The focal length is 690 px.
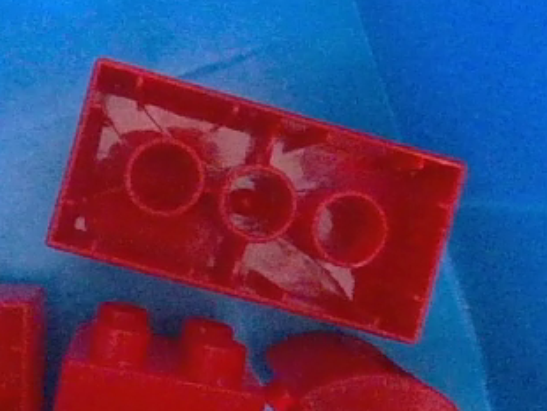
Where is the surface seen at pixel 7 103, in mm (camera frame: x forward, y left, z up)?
(125, 50, 19)

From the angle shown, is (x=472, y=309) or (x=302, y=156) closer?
(x=302, y=156)

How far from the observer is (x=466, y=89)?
118 mm

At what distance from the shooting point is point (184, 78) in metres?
0.131

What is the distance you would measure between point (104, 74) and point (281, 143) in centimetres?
3.1

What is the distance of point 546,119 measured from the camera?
0.102 meters

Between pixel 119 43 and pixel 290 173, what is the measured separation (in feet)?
0.139

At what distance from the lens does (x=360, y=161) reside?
12.1 centimetres

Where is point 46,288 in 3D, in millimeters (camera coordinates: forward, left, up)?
(128, 43, -16)

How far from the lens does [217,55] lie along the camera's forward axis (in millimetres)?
133

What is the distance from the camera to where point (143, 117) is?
114mm

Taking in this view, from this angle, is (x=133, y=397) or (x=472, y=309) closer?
(x=133, y=397)

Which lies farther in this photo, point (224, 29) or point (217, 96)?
point (224, 29)

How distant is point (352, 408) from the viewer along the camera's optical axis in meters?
0.109

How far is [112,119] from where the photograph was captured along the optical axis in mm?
112

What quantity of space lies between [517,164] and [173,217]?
0.178 feet

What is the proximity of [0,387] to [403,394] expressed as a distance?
0.208ft

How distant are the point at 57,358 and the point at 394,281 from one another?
63 mm

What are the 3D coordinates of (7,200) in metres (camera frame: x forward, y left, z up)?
(0.126, 0.050, 0.001)

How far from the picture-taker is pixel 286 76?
0.445 ft

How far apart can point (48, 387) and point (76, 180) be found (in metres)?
0.043
